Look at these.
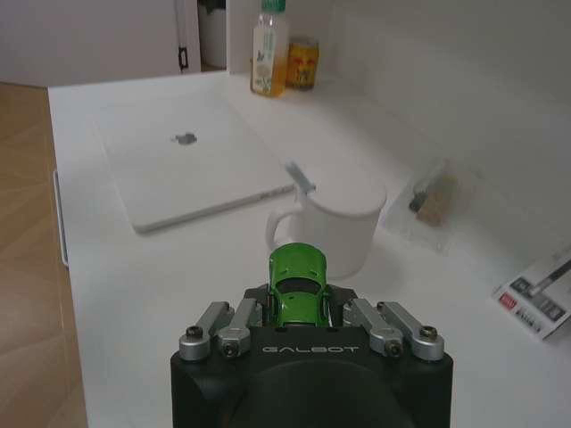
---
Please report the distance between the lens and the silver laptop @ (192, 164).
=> 483 mm.
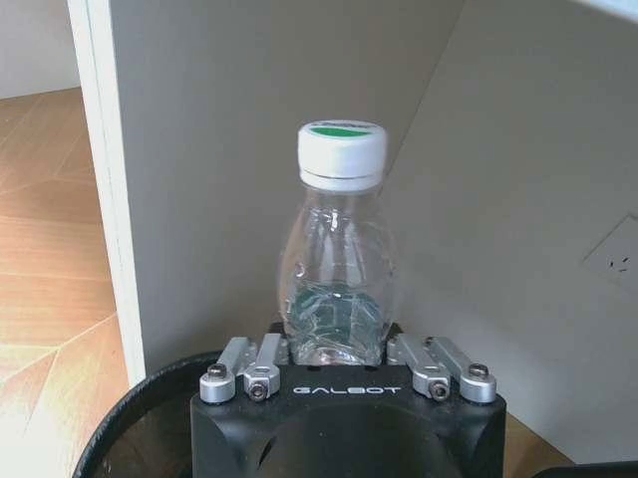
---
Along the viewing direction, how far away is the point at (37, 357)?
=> 650 mm.
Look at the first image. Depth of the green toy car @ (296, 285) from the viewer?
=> 202 mm.
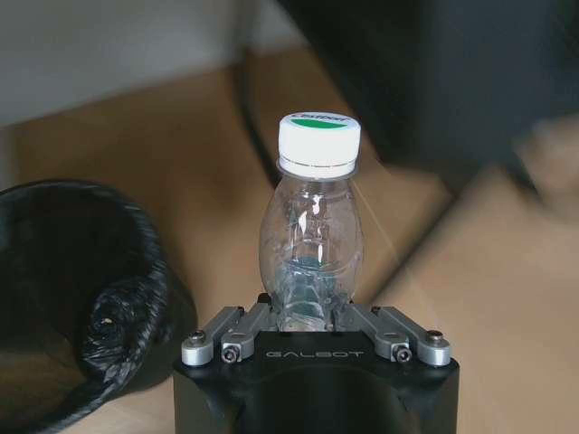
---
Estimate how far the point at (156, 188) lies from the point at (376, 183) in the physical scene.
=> 474 mm.
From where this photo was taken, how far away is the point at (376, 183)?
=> 779 mm.
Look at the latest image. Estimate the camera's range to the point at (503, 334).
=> 665 mm.
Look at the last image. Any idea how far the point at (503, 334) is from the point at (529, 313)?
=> 77 mm.
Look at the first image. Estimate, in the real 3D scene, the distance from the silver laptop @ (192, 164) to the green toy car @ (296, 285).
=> 330 mm.
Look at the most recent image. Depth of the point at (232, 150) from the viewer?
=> 786 mm.
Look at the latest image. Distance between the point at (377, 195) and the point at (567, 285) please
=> 423 mm.
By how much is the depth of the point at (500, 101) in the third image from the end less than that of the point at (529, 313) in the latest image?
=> 188 mm.
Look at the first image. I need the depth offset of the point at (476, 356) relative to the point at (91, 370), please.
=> 44 mm.
